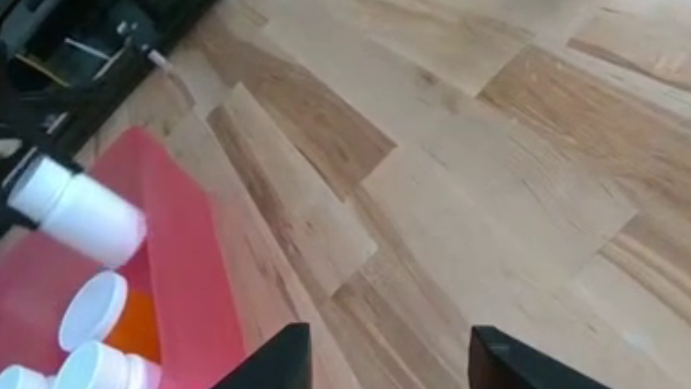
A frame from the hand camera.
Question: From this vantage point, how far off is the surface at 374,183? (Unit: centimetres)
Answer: Roughly 32.8 cm

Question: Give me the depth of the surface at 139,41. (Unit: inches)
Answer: Roughly 28.5 in

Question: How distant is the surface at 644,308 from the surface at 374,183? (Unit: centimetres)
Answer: Roughly 16.1 cm

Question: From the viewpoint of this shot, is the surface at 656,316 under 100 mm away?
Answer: Nope

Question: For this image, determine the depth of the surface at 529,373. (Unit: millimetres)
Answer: Roughly 82 mm

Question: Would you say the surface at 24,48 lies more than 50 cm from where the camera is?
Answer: Yep

